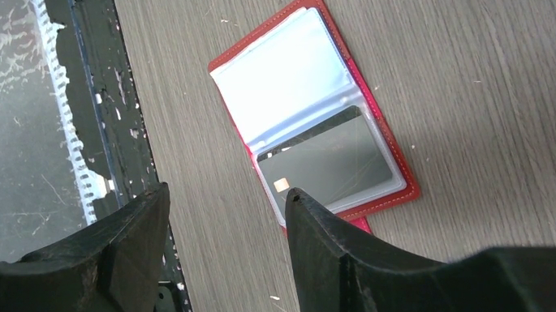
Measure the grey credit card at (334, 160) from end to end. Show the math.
Actual size ≈ 8.3 cm
Edges: (272, 193), (375, 140)
Size in pixels = √((375 − 272)² + (193 − 140)²) = 116 px
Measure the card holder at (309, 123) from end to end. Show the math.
Actual size ≈ 15.8 cm
Edges: (261, 25), (356, 219)
Size in pixels = √((356 − 261)² + (219 − 25)²) = 216 px
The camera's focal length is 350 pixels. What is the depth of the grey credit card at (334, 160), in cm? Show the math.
Distance from the camera = focal length × actual size ÷ size in pixels = 350 × 8.3 ÷ 116 = 25.0 cm
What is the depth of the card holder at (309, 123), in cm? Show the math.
Distance from the camera = focal length × actual size ÷ size in pixels = 350 × 15.8 ÷ 216 = 25.6 cm
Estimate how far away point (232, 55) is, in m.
0.281
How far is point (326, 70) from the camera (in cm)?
23.9
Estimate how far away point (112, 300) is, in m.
0.081
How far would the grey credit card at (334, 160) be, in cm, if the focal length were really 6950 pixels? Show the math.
Distance from the camera = focal length × actual size ÷ size in pixels = 6950 × 8.3 ÷ 116 = 497.3 cm
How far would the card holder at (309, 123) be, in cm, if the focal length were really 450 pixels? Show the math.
Distance from the camera = focal length × actual size ÷ size in pixels = 450 × 15.8 ÷ 216 = 32.9 cm
